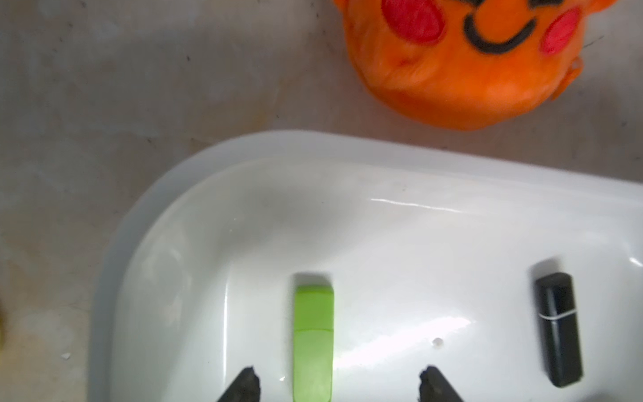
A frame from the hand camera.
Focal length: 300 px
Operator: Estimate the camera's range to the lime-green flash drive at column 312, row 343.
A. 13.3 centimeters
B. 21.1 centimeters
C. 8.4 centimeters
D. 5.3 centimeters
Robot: A
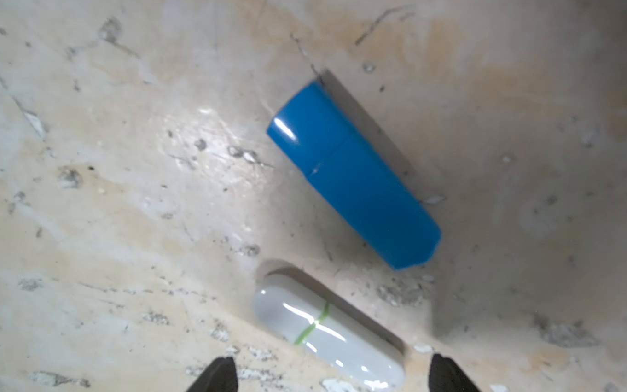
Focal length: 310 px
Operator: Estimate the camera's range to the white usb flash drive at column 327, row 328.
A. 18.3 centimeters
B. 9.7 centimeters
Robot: B
